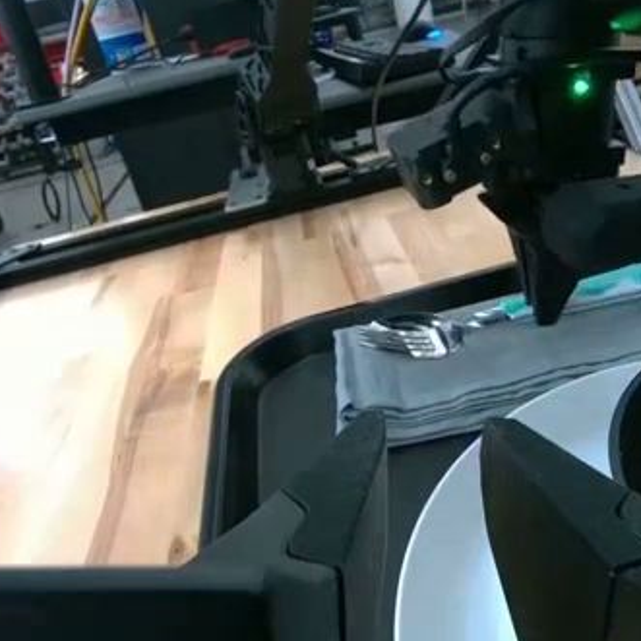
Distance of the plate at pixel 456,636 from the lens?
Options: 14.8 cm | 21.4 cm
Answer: 21.4 cm
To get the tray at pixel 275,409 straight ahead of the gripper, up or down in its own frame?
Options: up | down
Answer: down
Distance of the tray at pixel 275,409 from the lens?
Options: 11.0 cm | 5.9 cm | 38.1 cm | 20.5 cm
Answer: 38.1 cm
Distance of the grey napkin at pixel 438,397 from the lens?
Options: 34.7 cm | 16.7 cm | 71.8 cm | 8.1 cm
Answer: 34.7 cm
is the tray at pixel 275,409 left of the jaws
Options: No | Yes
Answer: Yes
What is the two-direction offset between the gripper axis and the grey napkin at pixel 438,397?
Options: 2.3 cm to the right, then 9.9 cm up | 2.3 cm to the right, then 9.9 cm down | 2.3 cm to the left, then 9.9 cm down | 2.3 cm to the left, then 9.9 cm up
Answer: 2.3 cm to the right, then 9.9 cm down
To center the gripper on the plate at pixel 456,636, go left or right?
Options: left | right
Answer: right
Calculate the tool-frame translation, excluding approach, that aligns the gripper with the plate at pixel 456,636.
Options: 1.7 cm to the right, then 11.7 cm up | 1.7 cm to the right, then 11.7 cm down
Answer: 1.7 cm to the right, then 11.7 cm down
